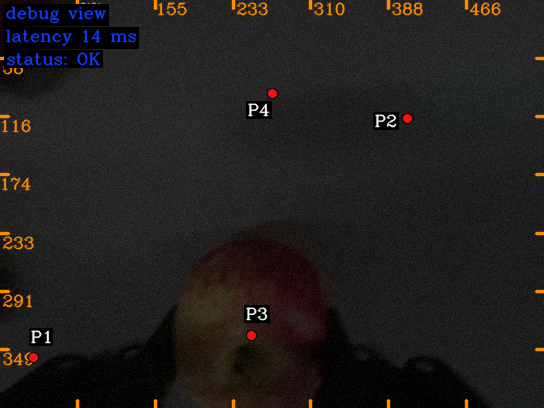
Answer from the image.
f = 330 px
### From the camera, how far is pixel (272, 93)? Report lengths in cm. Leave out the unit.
17.4

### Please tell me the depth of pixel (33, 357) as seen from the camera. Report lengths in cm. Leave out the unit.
21.2

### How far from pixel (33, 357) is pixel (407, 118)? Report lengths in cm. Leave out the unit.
27.3

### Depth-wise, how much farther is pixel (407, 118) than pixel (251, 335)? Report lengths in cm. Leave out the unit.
5.7

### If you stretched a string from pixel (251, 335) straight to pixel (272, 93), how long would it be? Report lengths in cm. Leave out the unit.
12.1

